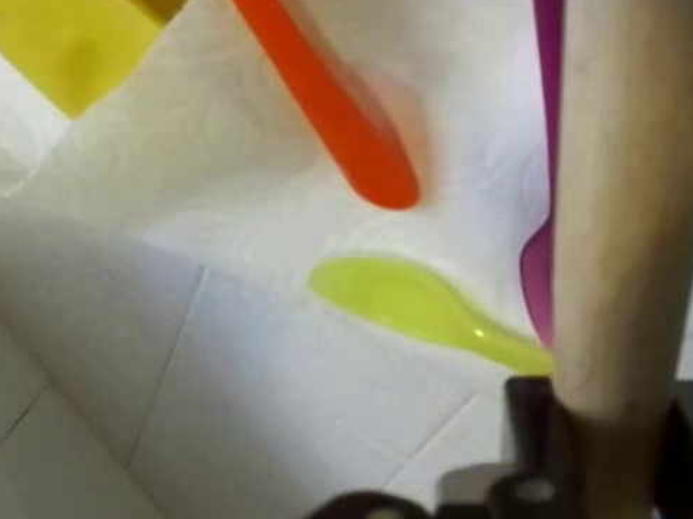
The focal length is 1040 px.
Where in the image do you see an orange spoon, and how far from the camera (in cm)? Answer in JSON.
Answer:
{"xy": [305, 60], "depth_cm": 26.5}

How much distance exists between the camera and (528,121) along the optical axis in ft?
0.917

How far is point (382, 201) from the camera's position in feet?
1.035

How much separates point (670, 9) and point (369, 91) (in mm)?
180

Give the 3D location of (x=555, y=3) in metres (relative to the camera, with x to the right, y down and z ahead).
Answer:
(0.049, -0.059, 0.245)

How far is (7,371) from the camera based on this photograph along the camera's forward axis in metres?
0.506

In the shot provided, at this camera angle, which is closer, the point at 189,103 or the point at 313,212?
the point at 189,103

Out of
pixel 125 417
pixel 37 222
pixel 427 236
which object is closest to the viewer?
pixel 427 236

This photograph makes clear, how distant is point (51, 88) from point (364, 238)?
0.104 meters

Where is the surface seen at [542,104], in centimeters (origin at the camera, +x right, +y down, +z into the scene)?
(5.1, -4.0, 27.3)

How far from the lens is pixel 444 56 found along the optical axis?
0.907 ft

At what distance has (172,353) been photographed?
0.454 meters

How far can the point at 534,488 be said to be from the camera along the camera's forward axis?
12.4 centimetres

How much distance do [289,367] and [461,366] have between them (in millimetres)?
82

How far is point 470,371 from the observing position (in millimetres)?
366

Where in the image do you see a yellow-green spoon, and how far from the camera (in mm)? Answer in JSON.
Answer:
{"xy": [417, 303], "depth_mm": 350}

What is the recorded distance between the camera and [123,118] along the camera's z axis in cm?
28.0

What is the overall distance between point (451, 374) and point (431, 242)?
65mm

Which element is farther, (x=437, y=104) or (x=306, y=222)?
(x=306, y=222)
